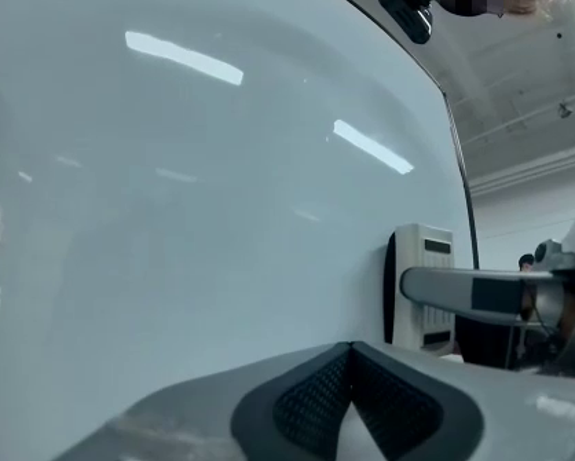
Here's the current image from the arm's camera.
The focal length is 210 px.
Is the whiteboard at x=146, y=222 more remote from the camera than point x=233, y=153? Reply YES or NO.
NO
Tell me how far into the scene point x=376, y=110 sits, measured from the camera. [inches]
9.0 in
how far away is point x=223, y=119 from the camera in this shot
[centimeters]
15.1 cm
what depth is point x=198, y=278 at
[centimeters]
12.8 cm
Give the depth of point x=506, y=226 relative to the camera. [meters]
1.722 m
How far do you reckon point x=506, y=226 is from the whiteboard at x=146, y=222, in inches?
128.1 in
